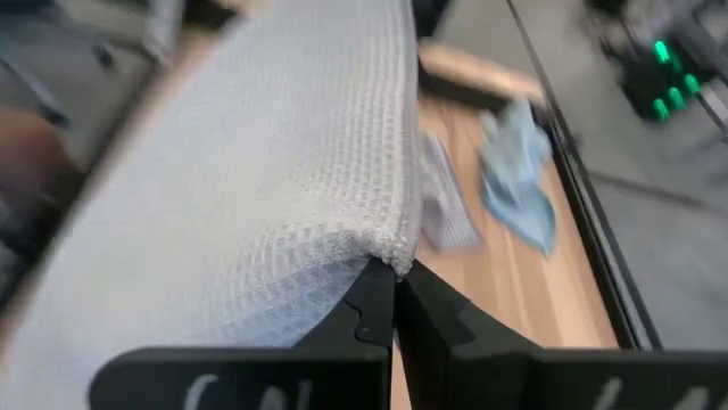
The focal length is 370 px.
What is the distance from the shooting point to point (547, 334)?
1.618 ft

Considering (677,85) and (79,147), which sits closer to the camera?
(79,147)

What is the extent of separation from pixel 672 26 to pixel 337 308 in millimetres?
3930

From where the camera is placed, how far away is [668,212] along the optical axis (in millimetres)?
2254

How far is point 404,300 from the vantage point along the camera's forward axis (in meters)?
0.084

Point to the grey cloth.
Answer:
[262, 205]

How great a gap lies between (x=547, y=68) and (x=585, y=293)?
275.9cm

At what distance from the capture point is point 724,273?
207.8cm

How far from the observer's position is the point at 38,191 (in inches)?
15.17

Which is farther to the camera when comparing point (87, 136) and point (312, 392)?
point (87, 136)

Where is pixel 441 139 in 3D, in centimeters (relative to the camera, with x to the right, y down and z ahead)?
(13.9, -11.3, 65.0)

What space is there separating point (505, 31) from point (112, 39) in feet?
9.748

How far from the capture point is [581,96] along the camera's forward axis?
274.2 centimetres

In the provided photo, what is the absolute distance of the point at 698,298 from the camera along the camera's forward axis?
74.58 inches

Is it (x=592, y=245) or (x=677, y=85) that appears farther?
(x=677, y=85)

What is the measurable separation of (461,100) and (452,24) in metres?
2.243

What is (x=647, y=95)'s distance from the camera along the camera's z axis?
292.6cm

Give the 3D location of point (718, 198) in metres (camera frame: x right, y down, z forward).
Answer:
(2.451, -0.035, 2.525)
